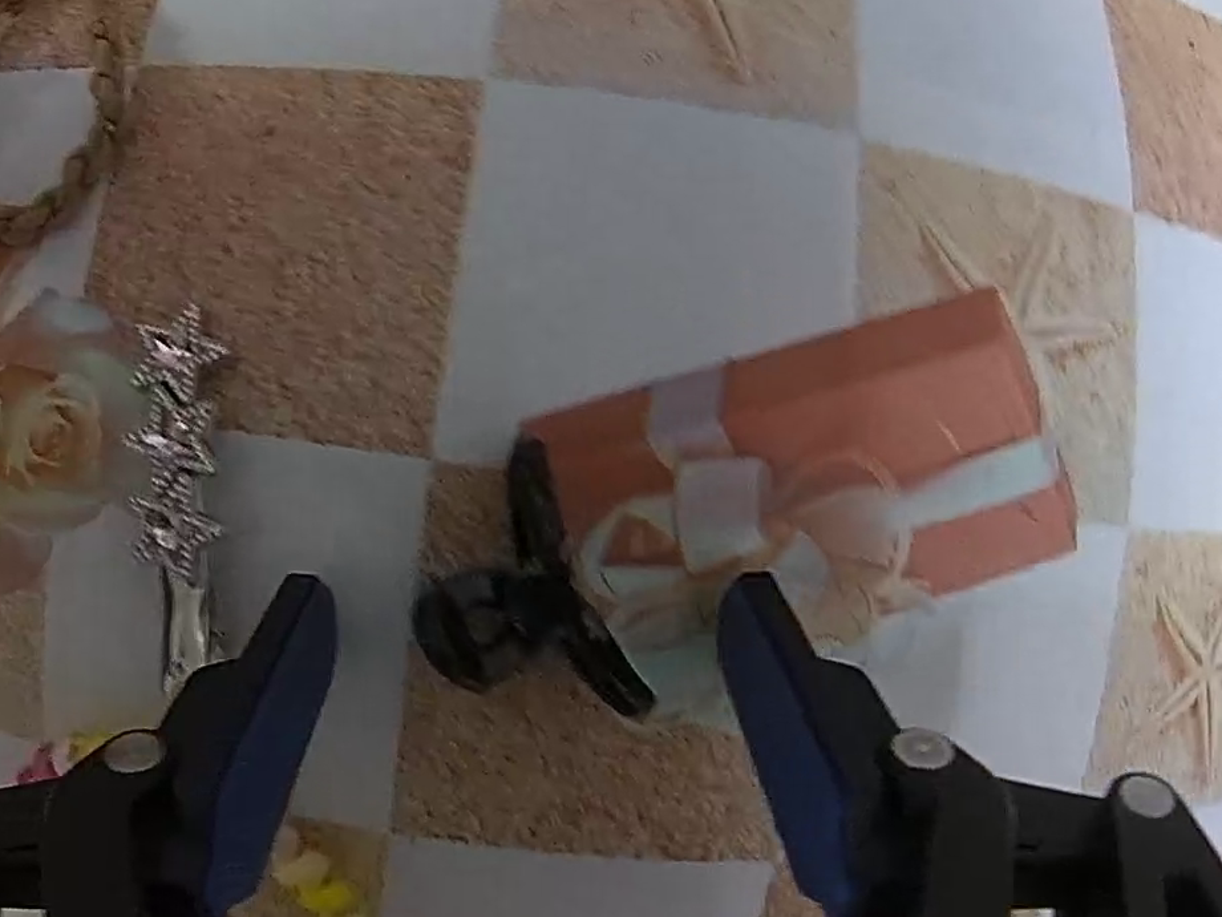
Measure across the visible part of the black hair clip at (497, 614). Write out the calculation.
Real size ≈ 2.4 cm
Opposite edges: (421, 649), (573, 581)
Size in pixels = √((573 − 421)² + (649 − 581)²) = 167 px
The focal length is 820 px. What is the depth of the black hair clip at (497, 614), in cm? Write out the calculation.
Depth = focal length × real size ÷ size in pixels = 820 × 2.4 ÷ 167 = 11.8 cm
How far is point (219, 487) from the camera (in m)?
0.126
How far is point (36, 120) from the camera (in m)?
0.132
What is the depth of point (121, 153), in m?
0.132
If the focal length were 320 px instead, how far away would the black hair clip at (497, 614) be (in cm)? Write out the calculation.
Depth = focal length × real size ÷ size in pixels = 320 × 2.4 ÷ 167 = 4.6 cm
